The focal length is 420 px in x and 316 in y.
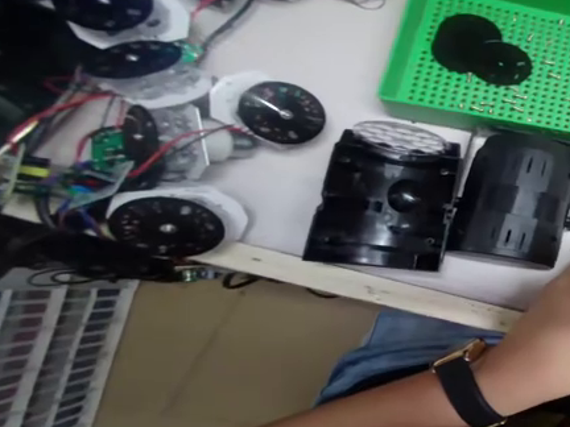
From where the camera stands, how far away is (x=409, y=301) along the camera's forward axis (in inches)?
11.01

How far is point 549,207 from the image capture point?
9.68 inches

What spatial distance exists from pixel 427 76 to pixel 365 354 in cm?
35.7

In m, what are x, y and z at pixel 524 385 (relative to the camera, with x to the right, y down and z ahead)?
(0.106, 0.123, 0.202)

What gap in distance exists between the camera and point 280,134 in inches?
12.36

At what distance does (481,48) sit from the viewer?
309 mm

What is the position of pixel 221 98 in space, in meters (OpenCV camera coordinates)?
(-0.031, -0.087, 0.319)

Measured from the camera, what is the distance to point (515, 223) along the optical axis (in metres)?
0.232

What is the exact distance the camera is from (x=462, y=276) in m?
0.281

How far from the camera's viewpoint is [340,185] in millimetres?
298

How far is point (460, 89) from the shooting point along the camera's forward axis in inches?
12.09

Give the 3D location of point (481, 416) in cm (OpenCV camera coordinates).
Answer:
(8.7, 14.8, 21.7)

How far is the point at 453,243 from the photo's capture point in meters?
0.261

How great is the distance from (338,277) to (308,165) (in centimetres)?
10.2
